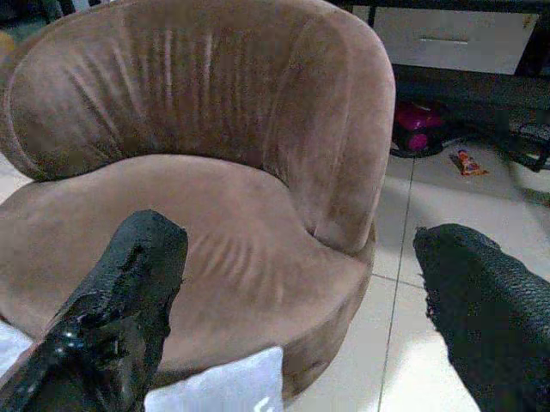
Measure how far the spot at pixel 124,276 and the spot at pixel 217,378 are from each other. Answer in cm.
44.4 centimeters
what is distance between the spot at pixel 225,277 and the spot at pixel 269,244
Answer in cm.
10.5 centimeters
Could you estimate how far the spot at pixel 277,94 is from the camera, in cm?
72.7 centimeters
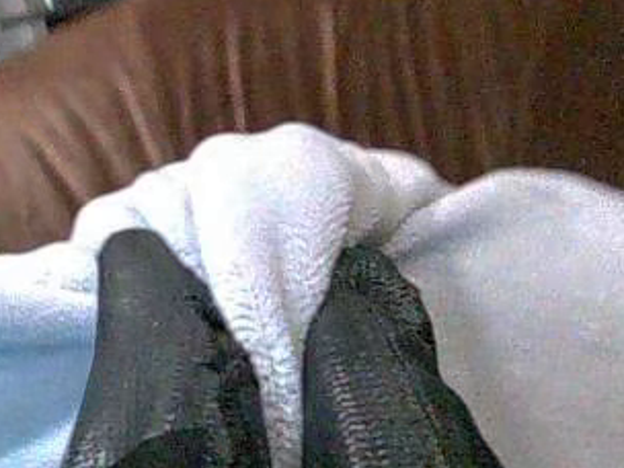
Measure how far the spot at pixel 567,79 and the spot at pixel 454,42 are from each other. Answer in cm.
11.8 centimeters
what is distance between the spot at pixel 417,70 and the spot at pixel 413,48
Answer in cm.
2.2 centimeters
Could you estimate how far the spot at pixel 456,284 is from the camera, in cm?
12.1 centimeters
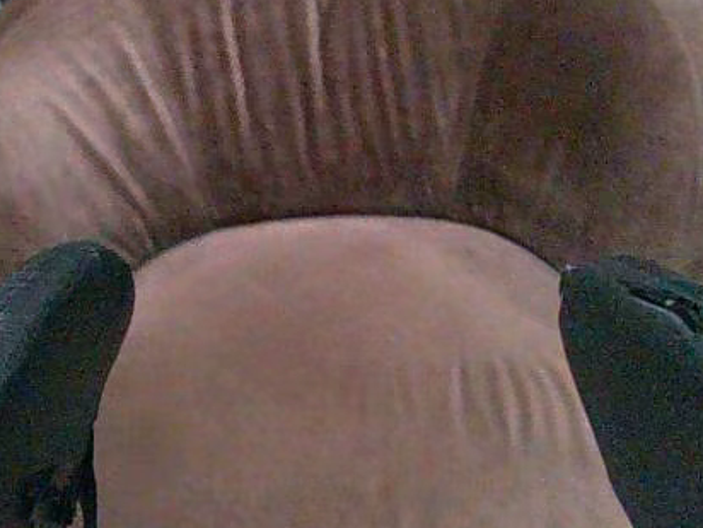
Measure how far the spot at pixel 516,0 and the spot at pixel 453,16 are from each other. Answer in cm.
7.0 centimeters
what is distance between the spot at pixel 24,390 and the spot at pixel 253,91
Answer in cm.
78.9 centimeters
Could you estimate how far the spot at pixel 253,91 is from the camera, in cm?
81.9 centimeters
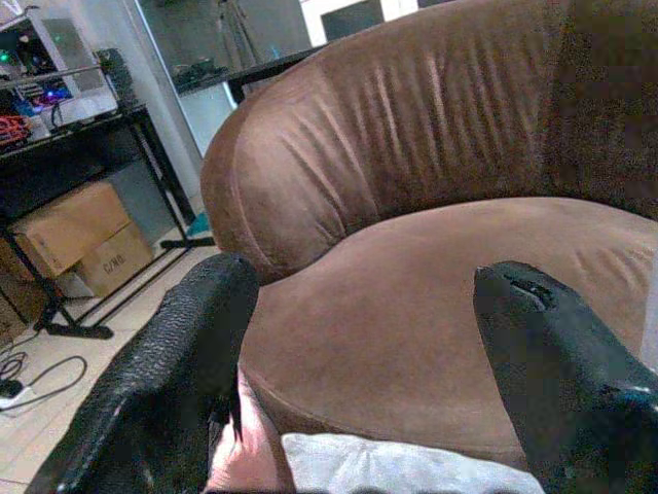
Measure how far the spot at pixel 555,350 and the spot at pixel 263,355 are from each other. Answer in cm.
57.3 centimeters
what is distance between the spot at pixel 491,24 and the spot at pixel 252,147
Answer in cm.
49.0 centimeters
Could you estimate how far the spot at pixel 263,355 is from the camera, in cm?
60.7 centimeters
